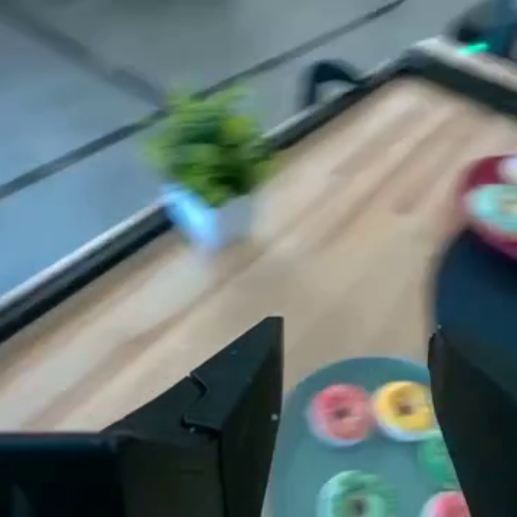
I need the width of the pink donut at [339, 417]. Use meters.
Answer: In reality, the pink donut at [339, 417] is 0.048 meters wide.
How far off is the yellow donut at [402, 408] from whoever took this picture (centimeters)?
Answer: The yellow donut at [402, 408] is at a depth of 37.5 centimeters.
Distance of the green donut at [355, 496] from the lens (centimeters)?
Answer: In camera coordinates, the green donut at [355, 496] has a depth of 34.1 centimeters.
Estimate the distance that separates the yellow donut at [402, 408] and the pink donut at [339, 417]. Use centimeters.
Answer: The direct distance between the yellow donut at [402, 408] and the pink donut at [339, 417] works out to 5.2 centimeters.
